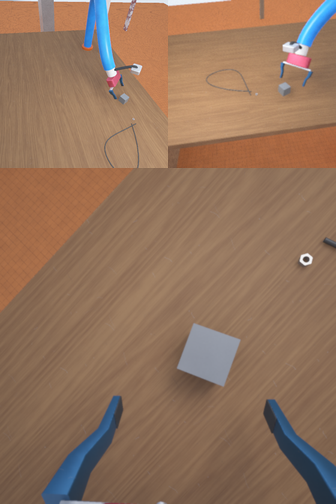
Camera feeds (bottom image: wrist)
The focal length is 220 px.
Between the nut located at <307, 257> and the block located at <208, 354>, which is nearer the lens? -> the block
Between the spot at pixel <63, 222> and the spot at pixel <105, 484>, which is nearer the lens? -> the spot at pixel <105, 484>
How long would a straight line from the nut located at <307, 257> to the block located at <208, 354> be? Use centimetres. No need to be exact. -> 13 cm
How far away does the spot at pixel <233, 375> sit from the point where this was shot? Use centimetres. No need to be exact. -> 21 cm
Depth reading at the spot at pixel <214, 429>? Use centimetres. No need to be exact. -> 20 cm
